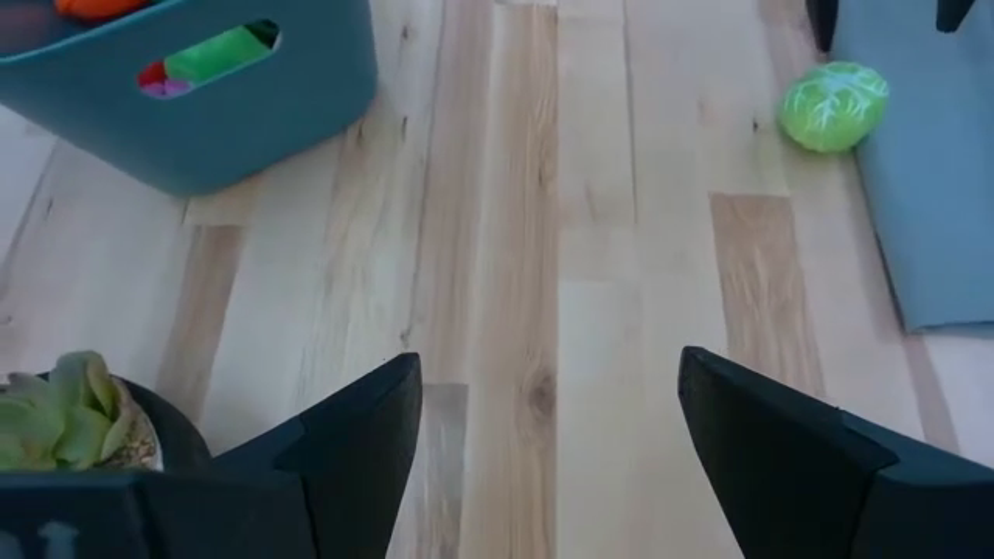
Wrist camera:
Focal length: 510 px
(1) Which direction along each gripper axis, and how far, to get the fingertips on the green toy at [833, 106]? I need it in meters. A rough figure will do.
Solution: right 0.17 m, up 0.05 m and forward 0.19 m
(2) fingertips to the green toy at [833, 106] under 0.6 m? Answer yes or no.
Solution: yes
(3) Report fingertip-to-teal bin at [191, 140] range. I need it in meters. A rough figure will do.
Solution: 0.23 m
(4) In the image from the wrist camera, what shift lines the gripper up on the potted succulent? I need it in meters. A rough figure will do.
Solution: left 0.15 m and down 0.05 m
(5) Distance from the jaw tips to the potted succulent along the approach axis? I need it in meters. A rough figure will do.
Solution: 0.05 m
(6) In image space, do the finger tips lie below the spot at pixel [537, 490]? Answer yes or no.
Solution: no
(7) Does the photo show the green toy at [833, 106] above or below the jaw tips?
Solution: above
